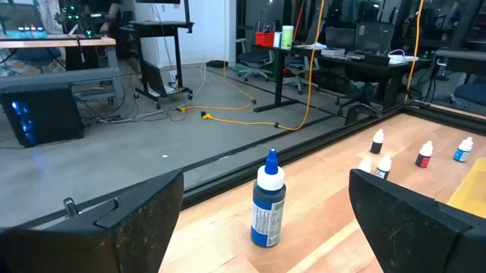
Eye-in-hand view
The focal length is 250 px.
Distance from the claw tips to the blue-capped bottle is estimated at 14.4 cm.
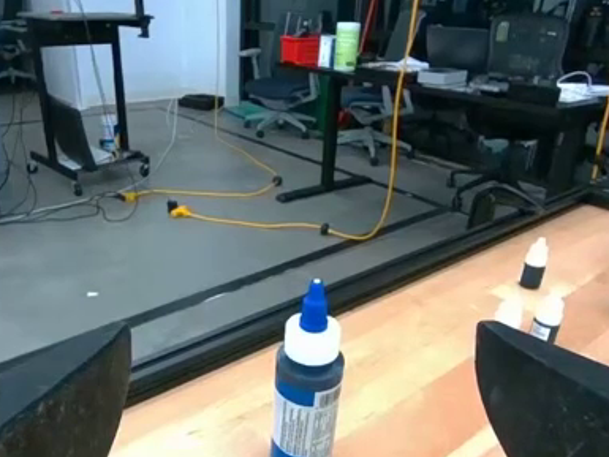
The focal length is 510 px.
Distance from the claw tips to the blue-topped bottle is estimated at 15.5 cm.
